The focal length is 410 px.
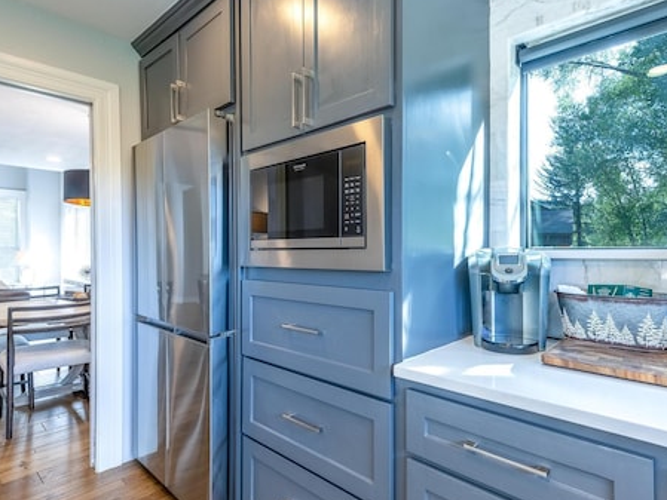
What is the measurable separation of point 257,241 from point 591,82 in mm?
1407

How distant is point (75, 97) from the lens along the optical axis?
226cm

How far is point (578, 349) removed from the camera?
45.9 inches

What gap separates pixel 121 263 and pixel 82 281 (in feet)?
18.1

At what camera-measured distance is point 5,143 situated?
4908 millimetres

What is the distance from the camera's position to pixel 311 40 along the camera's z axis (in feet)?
4.59

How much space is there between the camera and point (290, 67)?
148 cm

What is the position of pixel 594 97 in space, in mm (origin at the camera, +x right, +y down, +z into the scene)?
(984, -574, 1458)

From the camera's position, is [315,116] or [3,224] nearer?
[315,116]

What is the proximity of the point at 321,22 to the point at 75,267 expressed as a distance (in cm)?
824

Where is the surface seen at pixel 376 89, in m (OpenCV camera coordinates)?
(0.13, -0.47, 1.19)

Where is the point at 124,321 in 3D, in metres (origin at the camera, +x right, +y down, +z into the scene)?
(-1.15, 0.40, 2.37)

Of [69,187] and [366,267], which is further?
[69,187]

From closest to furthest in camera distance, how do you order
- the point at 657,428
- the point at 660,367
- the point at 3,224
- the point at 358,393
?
the point at 657,428, the point at 660,367, the point at 358,393, the point at 3,224

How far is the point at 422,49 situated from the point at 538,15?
1.98 ft

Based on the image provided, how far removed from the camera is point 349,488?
1278mm

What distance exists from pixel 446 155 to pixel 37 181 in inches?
348

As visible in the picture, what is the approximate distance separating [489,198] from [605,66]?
0.63 meters

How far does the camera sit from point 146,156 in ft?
7.10

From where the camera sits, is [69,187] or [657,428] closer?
[657,428]

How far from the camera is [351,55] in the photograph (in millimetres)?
1277

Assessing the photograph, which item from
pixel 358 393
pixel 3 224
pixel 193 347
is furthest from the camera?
pixel 3 224

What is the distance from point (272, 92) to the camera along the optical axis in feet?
5.11
